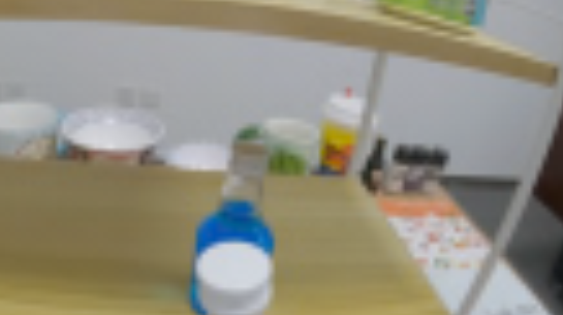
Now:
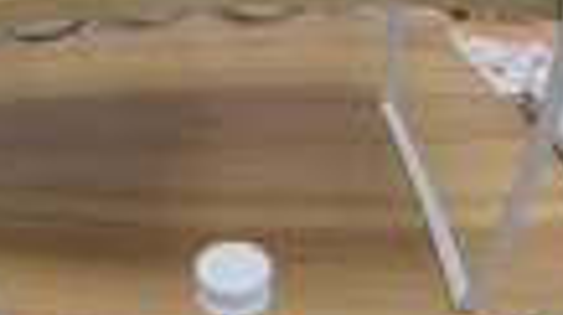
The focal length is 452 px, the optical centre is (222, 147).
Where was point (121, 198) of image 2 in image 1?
out of view
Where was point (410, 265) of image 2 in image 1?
out of view
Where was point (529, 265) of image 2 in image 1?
out of view
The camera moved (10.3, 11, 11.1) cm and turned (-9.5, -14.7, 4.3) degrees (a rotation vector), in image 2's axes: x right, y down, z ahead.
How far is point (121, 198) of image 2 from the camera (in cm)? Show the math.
In image 1: out of view, so can't triangulate
Depth ≈ 28.3 cm
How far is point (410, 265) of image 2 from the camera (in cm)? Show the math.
In image 1: out of view, so can't triangulate
Depth ≈ 22.1 cm
